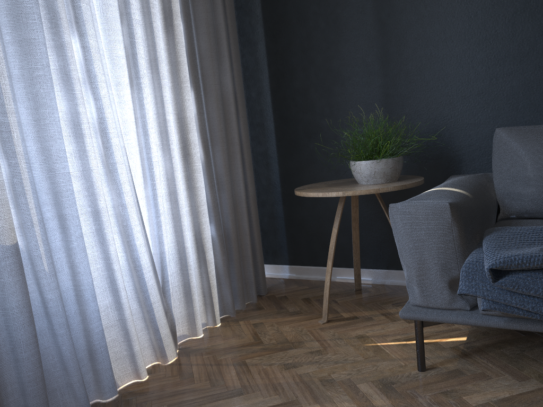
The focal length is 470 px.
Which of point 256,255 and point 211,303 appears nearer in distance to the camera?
point 211,303

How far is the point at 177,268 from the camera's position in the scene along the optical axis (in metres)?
2.09

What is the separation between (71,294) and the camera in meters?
1.61

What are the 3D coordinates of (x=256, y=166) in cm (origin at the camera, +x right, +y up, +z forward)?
(-9, 27, 291)

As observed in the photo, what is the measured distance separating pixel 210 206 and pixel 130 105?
0.62m

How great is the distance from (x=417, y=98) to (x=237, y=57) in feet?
3.09

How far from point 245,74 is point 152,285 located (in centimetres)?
152

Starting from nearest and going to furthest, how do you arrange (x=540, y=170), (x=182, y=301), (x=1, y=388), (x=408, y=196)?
(x=1, y=388), (x=540, y=170), (x=182, y=301), (x=408, y=196)

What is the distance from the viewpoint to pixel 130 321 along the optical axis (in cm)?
174

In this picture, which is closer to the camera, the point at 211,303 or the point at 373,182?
the point at 373,182

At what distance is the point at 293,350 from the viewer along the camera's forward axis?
6.25ft

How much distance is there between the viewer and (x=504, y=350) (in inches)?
67.4

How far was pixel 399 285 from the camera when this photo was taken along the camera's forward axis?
2.55 meters

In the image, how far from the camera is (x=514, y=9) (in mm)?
2083

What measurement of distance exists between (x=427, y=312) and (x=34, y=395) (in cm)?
128

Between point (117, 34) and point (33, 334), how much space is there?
113cm

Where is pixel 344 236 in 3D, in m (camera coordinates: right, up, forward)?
(0.42, -0.15, 2.69)

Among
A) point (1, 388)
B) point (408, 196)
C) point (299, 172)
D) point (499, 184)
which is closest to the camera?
point (1, 388)

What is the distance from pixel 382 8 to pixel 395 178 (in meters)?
0.93

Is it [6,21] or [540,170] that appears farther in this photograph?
[540,170]

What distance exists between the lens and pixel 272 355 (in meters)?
1.87

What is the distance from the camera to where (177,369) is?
1845 mm

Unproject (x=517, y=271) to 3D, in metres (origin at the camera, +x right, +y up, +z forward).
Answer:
(0.72, -0.18, 1.38)
